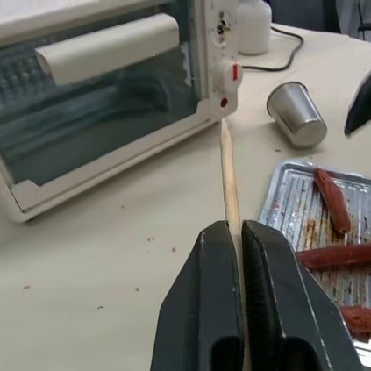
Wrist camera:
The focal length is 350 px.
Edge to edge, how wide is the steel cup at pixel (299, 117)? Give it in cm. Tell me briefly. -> Around 5.3 cm across.
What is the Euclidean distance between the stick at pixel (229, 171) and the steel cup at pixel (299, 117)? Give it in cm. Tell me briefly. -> Approximately 32.4 cm.
